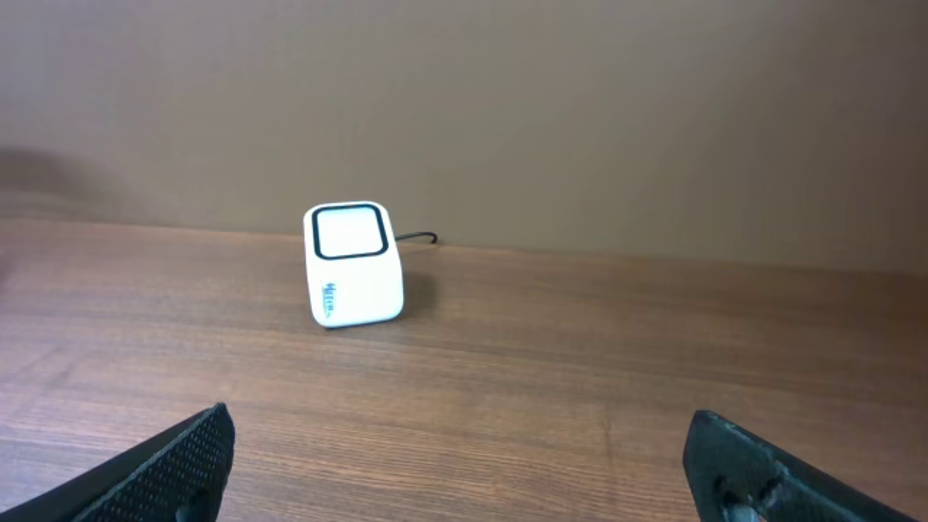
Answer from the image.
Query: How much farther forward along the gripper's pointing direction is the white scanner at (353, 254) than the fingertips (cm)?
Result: 35.0 centimetres.
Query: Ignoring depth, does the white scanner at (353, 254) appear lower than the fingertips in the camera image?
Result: No.
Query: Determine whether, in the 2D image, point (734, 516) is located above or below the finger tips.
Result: Below.
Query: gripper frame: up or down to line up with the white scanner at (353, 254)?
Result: Down.
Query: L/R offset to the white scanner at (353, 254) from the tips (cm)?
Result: 10.7 centimetres left.
